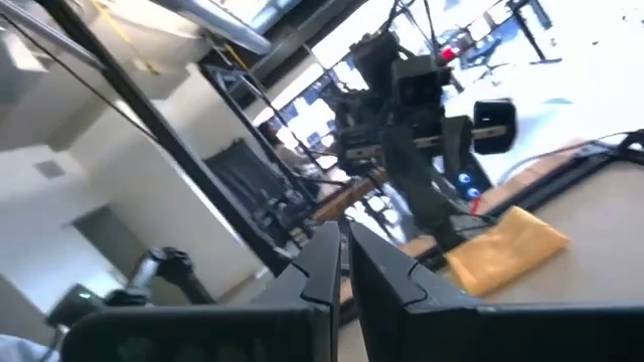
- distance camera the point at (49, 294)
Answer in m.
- About 3.185 m.
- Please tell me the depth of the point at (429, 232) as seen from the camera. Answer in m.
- About 0.754 m.
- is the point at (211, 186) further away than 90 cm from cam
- No.
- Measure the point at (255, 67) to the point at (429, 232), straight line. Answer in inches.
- About 175.5 in.
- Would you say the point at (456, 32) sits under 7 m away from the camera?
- Yes.
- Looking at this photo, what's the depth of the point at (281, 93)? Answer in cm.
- About 474.4 cm.
